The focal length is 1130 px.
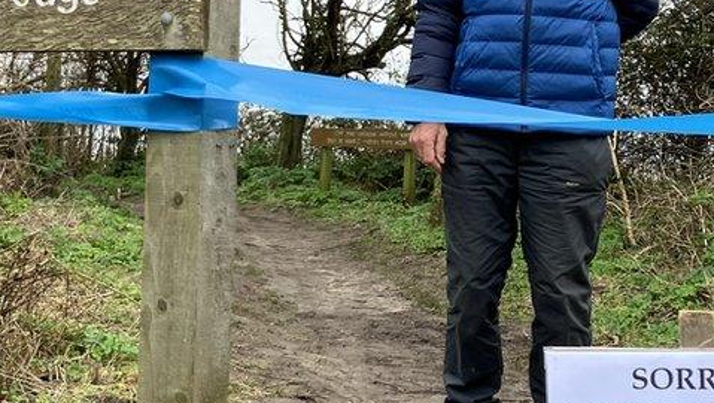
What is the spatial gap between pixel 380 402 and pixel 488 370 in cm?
125

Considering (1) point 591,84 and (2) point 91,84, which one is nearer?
(1) point 591,84

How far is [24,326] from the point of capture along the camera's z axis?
4556 millimetres

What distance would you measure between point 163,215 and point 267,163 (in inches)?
648

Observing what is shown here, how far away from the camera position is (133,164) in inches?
699

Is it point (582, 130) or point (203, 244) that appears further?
point (582, 130)

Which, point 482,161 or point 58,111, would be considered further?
point 482,161

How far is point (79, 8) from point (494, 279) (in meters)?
1.69

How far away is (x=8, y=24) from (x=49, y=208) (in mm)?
5980

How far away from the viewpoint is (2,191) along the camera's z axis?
6588 millimetres

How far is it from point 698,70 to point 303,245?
448 cm

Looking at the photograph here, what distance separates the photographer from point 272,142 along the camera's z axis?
765 inches

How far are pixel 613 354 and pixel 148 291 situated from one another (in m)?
1.04

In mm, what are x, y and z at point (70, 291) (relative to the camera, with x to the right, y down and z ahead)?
(-1410, 441, 5753)

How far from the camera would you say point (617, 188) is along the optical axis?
30.2 feet

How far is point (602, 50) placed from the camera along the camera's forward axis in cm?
353

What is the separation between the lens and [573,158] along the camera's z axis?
354 cm

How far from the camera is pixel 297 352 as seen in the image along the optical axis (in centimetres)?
589

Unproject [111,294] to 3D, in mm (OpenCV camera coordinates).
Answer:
(-1270, 478, 6017)

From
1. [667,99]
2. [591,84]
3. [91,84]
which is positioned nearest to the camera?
[591,84]

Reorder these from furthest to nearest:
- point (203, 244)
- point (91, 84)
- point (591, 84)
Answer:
point (91, 84) → point (591, 84) → point (203, 244)

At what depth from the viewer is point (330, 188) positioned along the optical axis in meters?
16.2

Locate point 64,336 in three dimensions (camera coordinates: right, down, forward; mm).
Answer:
(-1224, 563, 4906)
